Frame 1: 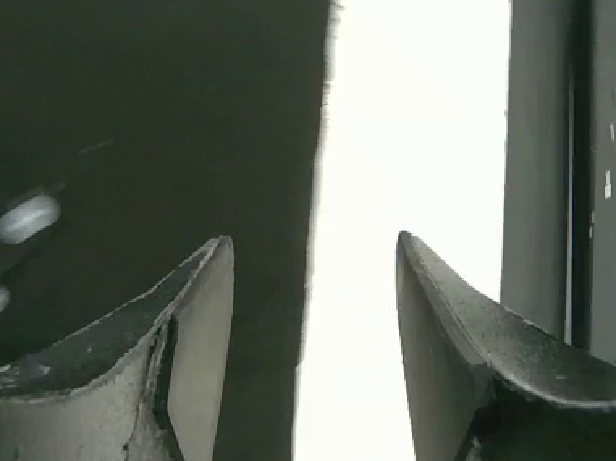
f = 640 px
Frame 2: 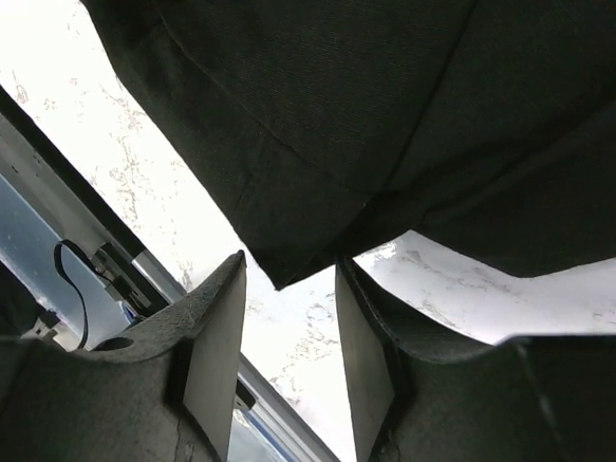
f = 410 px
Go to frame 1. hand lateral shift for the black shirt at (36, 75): Left: 0.102 m.
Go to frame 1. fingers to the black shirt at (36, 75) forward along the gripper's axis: 0.095 m.
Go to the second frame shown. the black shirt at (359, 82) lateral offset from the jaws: Right: 0.020 m.
